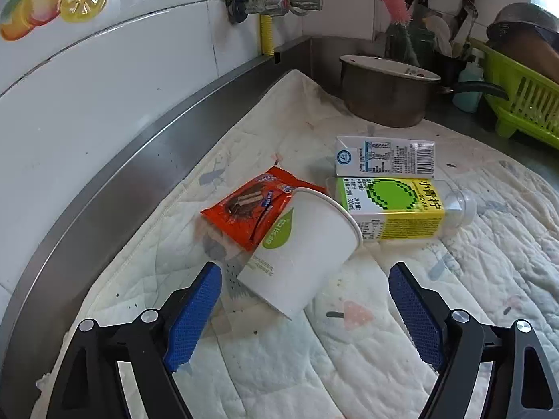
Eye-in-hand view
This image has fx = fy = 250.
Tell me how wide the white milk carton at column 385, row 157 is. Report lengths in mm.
About 40 mm.

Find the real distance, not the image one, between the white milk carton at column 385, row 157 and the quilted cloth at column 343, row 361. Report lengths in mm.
About 191 mm.

